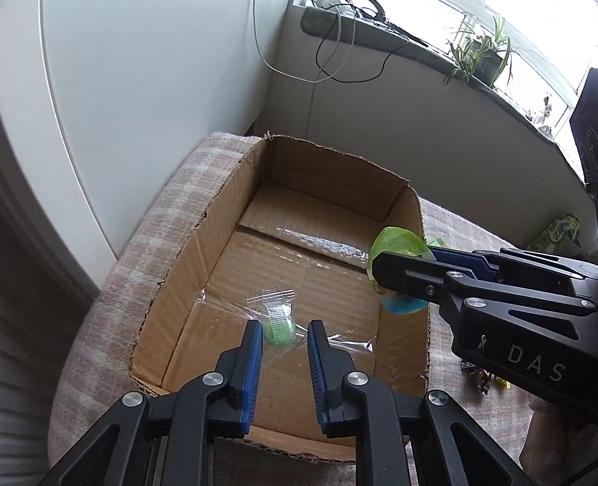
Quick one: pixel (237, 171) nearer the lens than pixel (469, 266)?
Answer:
no
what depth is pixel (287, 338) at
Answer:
Approximately 12.5 centimeters.
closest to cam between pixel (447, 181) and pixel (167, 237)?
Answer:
It's pixel (167, 237).
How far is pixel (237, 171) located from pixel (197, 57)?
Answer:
It comes to 17.0 centimeters.
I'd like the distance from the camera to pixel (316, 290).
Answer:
Somewhere near 23.2 centimeters.
